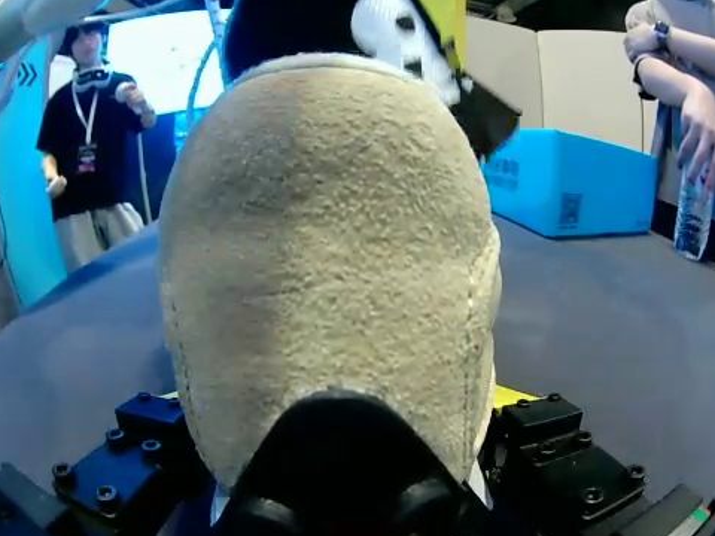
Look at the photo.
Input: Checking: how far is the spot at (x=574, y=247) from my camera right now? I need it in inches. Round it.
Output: Maybe 13 in.
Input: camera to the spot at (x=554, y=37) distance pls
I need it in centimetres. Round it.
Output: Estimated at 150 cm.
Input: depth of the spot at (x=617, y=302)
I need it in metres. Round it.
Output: About 0.19 m from the camera.
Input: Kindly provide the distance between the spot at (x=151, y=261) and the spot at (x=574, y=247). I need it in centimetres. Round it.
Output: approx 52 cm
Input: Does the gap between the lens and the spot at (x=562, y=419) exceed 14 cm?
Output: No.
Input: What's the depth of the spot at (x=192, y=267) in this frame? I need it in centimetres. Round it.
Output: 5 cm from the camera.
